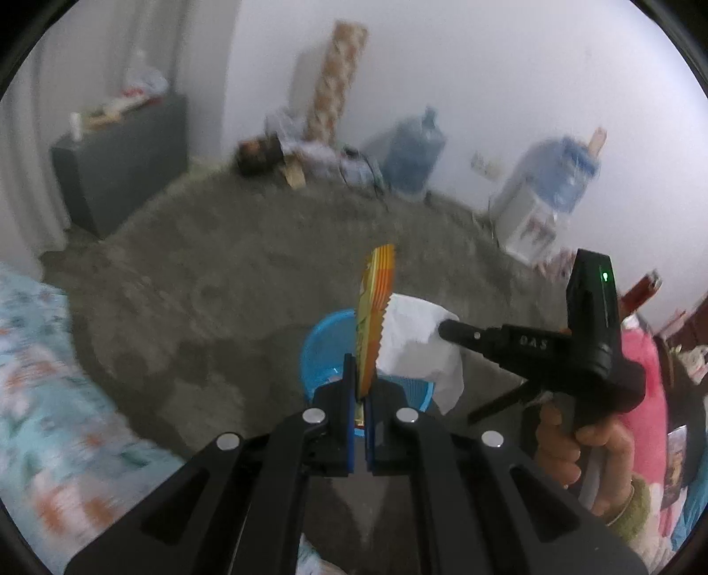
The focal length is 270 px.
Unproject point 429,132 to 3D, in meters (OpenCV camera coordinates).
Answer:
(0.366, -0.805, 1.099)

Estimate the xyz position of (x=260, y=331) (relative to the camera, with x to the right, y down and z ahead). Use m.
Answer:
(-0.244, 0.085, 0.693)

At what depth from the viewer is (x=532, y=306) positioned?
1.11 metres

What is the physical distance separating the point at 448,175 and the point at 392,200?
0.39 meters

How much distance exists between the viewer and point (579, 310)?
12.3cm

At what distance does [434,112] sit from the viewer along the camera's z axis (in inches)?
41.92

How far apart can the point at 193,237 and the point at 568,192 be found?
165.0 cm

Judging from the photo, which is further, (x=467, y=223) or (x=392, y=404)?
(x=467, y=223)

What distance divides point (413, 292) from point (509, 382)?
47.2 centimetres

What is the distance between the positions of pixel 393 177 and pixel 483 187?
0.53 metres

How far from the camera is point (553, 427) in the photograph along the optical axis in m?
0.13

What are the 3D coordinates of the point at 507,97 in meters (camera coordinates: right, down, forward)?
(0.765, -0.995, 0.903)

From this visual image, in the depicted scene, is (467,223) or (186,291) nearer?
(186,291)

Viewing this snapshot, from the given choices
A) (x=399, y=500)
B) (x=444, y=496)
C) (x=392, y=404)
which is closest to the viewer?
(x=444, y=496)

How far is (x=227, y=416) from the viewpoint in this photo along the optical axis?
53.5cm

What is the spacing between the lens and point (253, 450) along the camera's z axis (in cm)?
7.2

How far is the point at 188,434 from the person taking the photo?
1.563ft

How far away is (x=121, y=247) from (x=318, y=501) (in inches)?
39.39

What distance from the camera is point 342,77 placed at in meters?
0.99

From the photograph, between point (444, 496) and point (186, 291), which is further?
point (186, 291)

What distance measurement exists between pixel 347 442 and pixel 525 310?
127.7 cm

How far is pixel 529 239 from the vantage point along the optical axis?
121.4 cm

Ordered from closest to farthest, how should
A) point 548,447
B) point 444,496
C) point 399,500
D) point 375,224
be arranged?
1. point 444,496
2. point 548,447
3. point 399,500
4. point 375,224
